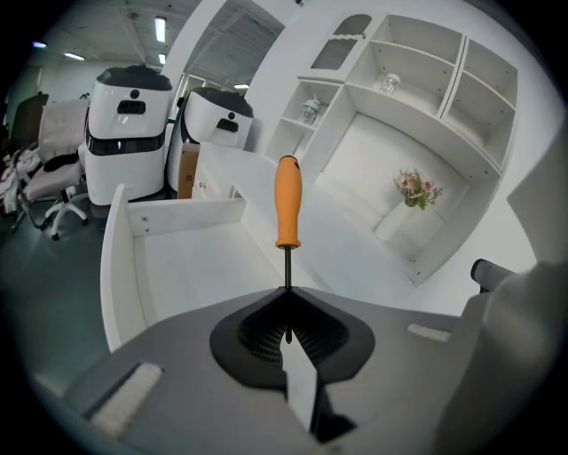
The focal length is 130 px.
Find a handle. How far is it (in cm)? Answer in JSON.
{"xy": [287, 203], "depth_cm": 11.8}
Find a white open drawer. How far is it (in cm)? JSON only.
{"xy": [192, 266], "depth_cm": 23.7}
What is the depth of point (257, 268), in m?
0.312
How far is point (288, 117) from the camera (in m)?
0.611
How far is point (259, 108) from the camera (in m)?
1.035
